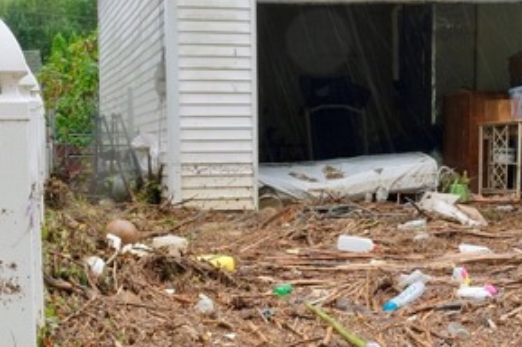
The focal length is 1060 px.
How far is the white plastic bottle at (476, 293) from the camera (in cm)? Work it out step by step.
Opposite edges: (455, 294), (497, 292)
Real size ≈ 28.3 cm
Size in the image = sqrt((497 - 455)^2 + (294 - 292)^2) = 42 px
Depth = focal length * real size / size in the image = 1060 * 28.3 / 42 = 714.2 cm
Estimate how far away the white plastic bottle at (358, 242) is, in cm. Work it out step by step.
Opposite edges: (336, 242), (375, 246)
Real size ≈ 32.9 cm
Size in the image = sqrt((375 - 336)^2 + (246 - 242)^2) = 39 px
Depth = focal length * real size / size in the image = 1060 * 32.9 / 39 = 894.2 cm
